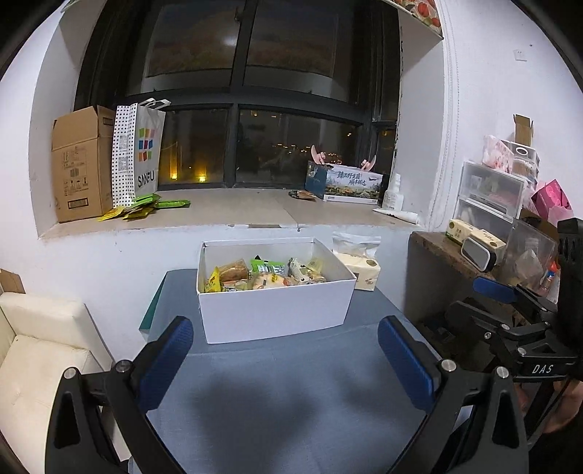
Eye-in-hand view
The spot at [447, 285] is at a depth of 101.9 cm.
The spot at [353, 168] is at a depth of 94.0 cm.
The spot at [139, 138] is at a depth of 62.6 cm.
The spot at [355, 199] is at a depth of 98.1 cm.
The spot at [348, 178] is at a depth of 92.5 cm.
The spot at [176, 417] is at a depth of 22.9 cm.
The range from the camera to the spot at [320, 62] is 87.0 cm.
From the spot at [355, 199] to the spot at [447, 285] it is 73.0 cm.
